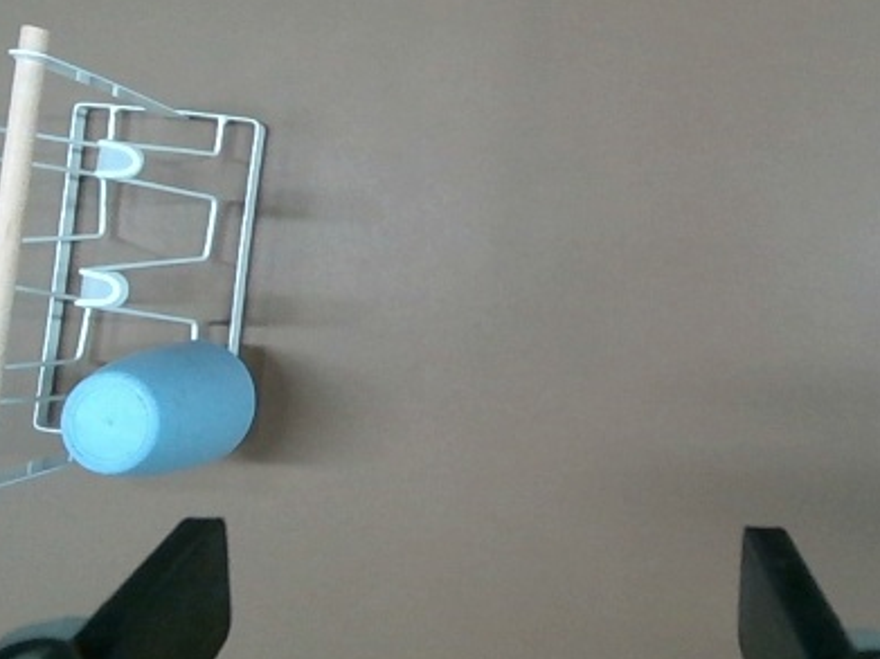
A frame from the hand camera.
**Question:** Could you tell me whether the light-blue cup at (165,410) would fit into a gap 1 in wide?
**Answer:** No

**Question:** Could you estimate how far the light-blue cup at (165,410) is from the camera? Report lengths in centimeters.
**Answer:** Approximately 44.9 cm

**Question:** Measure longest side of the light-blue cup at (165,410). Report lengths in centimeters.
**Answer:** Approximately 11.5 cm

